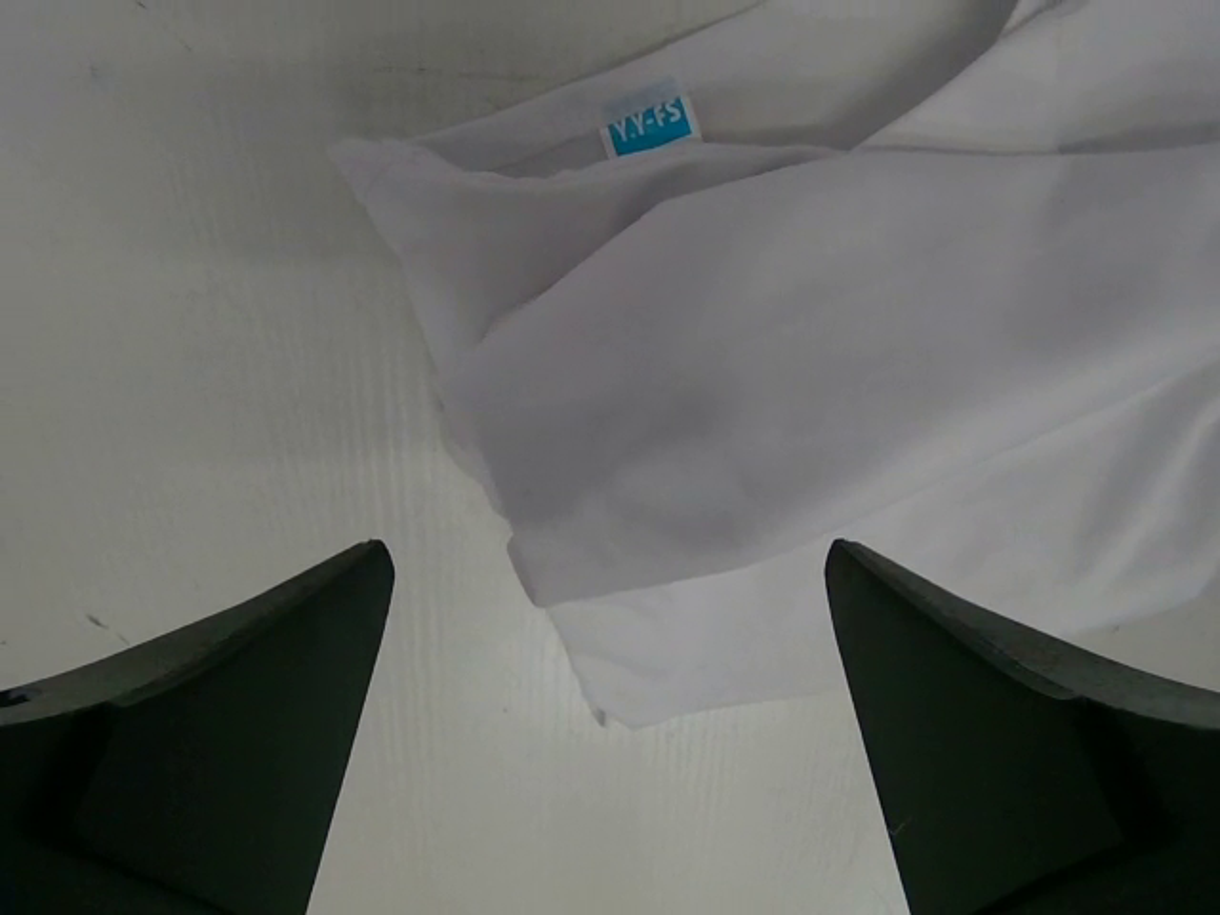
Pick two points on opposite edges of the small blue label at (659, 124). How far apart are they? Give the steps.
Real size ≈ 2.3 cm
Edge pixels: (607, 142), (690, 115)
Apparent size = √((690 - 607)² + (142 - 115)²) = 87 px
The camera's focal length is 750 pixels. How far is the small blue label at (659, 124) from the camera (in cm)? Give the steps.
Distance from the camera = focal length · real size / apparent size = 750 · 2.3 / 87 = 19.8 cm
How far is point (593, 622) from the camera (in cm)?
24.3
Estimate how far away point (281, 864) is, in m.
0.101
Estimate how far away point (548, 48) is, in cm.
18.7
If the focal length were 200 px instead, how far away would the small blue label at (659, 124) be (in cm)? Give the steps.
Distance from the camera = focal length · real size / apparent size = 200 · 2.3 / 87 = 5.3 cm
